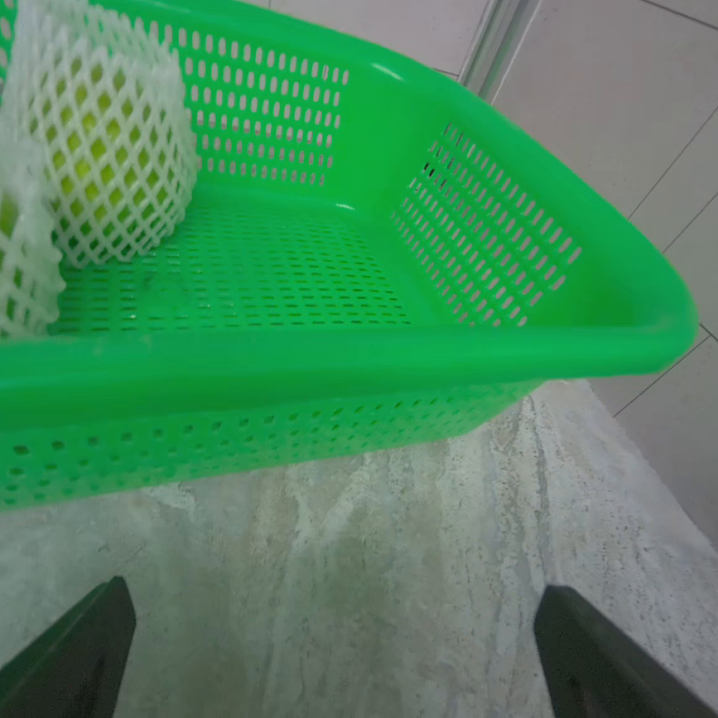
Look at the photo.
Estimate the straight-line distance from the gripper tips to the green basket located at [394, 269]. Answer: 22.5 cm
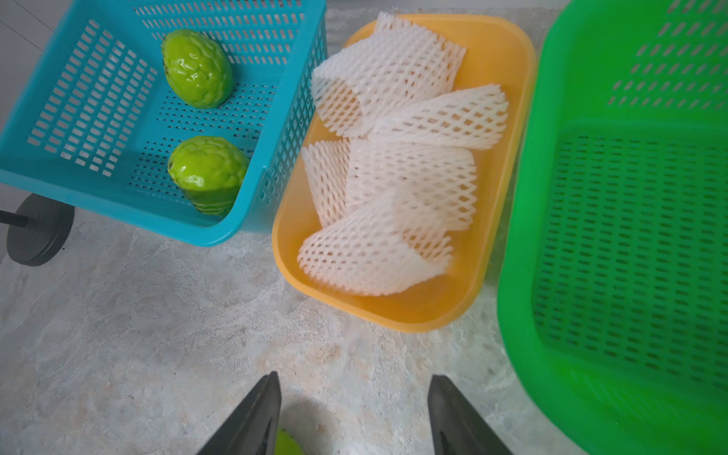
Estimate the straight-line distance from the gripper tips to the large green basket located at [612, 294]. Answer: 22.3 cm
